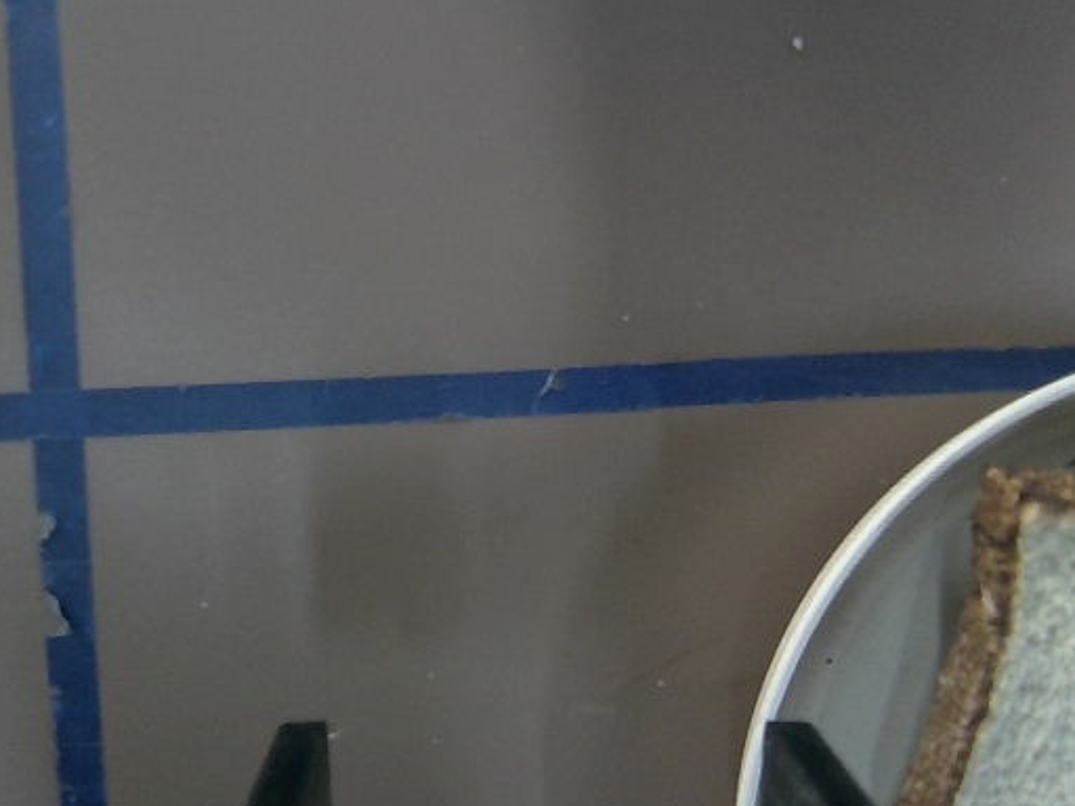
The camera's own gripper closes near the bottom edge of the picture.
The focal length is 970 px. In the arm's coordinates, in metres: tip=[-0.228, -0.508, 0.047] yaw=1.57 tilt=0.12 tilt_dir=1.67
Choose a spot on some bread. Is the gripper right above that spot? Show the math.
Bread: at (1048, 710)
Spot straight below the gripper: (494, 658)
Error right in the image ≈ 0.102 m
Error up in the image ≈ -0.004 m
Image right, in the arm's axes = (cos(yaw), sin(yaw)) = (cos(1.57), sin(1.57)) = (0.001, 1.000)
Image up, in the arm's axes = (-sin(yaw), cos(yaw)) = (-1.000, 0.001)
Move = error right · image right + error up · image up = 0.102 · (0.001, 1.000) + (-0.004) · (-1.000, 0.001) = (0.004, 0.102) m
Goal = tip + move = (-0.228, -0.508) + (0.004, 0.102) = (-0.224, -0.406) m
Length of the move = √(0.004² + 0.102²) = 0.102 m
Lined up (within 0.02 m)? 0.102 ≥ 0.02, so no
